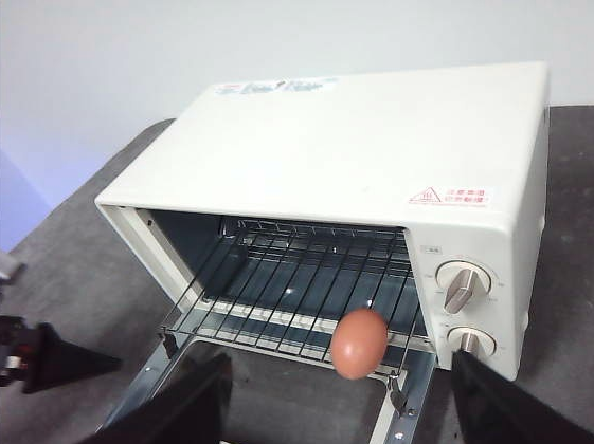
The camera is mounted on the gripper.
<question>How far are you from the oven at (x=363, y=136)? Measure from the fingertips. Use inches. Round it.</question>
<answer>That's about 11 in.</answer>
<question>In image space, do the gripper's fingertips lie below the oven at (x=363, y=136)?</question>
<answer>Yes.</answer>
